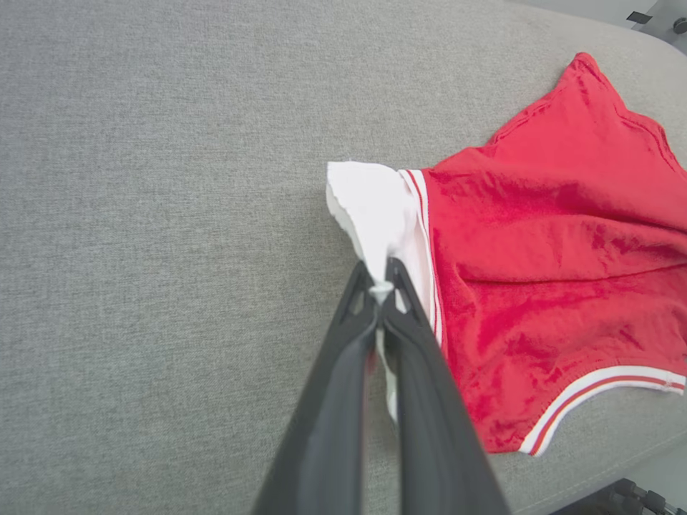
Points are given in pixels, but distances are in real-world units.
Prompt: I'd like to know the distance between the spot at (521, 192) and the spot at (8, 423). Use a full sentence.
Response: Between the spot at (521, 192) and the spot at (8, 423), the distance is 0.302m.

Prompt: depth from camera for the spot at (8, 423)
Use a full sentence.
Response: Relative to the camera, the spot at (8, 423) sits at a depth of 0.155m.

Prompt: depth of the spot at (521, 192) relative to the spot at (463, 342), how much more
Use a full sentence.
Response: Compared with the spot at (463, 342), the spot at (521, 192) is farther from the lens by 0.033m.

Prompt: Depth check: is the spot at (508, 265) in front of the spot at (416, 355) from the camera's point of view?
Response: No

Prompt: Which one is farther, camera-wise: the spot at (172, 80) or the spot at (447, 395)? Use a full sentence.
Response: Checking the spot at (172, 80) against the spot at (447, 395), the farther from the camera turns out to be the spot at (172, 80).

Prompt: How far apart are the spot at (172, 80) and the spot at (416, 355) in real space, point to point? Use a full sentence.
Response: Measured in 3D, the distance from the spot at (172, 80) to the spot at (416, 355) is 0.241m.

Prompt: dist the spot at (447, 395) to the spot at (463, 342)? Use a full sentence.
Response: The Euclidean distance from the spot at (447, 395) to the spot at (463, 342) measures 0.144m.

